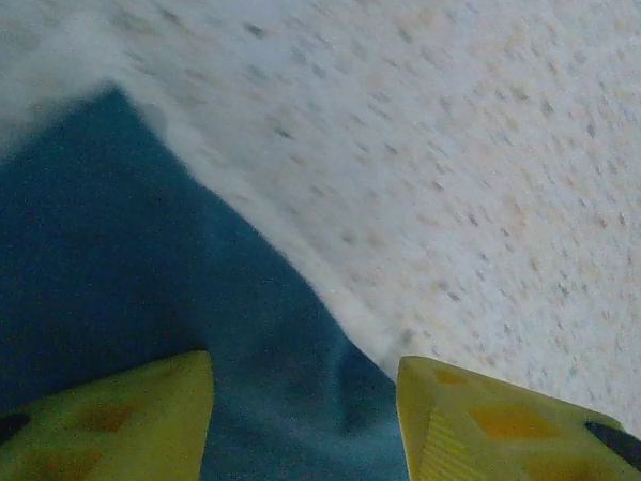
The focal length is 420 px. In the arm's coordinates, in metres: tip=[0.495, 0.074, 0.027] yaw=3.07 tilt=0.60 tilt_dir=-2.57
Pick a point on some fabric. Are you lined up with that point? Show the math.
Fabric: pixel (102, 264)
Spot straight below the gripper: (279, 354)
Gap right in the image ≈ -0.038 m
Gap up in the image ≈ 0.027 m
Image right, in the arm's axes = (cos(yaw), sin(yaw)) = (cos(3.07), sin(3.07)) = (-0.997, 0.072)
Image up, in the arm's axes = (-sin(yaw), cos(yaw)) = (-0.072, -0.997)
Move = gap right · image right + gap up · image up = -0.038 · (-0.997, 0.072) + 0.027 · (-0.072, -0.997) = (0.036, -0.030) m
New position = tip + move = (0.495, 0.074) + (0.036, -0.030) = (0.531, 0.044) m
Distance to move = √(0.036² + (-0.030)²) = 0.047 m
Lined up (within 0.02 m)? 0.047 ≥ 0.02, so no
